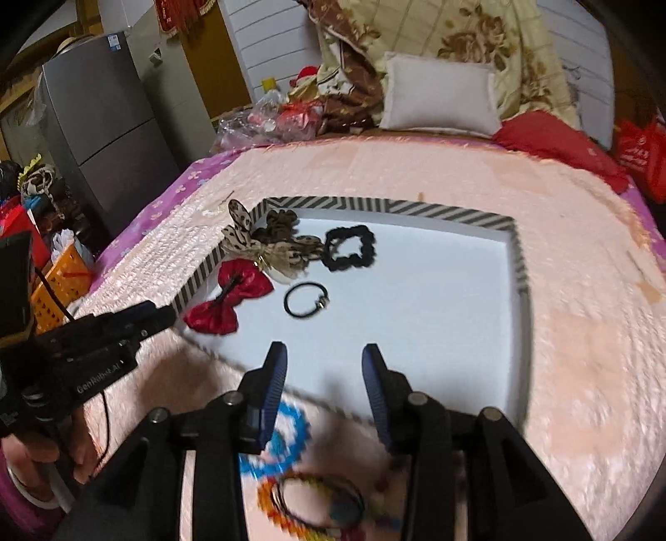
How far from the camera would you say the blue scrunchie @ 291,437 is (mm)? 163 mm
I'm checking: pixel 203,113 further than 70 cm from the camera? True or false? True
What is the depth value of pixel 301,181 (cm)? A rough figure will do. 45 cm
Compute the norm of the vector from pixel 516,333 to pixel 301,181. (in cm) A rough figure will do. 42 cm
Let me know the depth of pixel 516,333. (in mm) 158 mm
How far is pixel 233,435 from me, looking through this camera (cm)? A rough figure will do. 6 cm
